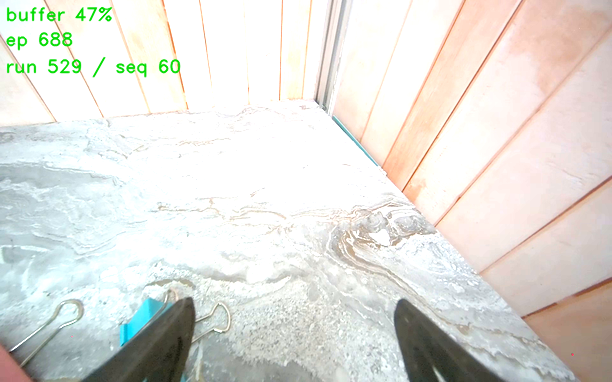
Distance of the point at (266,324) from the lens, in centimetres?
16.5 centimetres
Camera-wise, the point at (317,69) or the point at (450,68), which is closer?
the point at (450,68)
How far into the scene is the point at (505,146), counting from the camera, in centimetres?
21.3 centimetres
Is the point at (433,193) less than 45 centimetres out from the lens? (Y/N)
Y
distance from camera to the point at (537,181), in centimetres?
19.6 centimetres
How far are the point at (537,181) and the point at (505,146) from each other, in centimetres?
4.0 centimetres
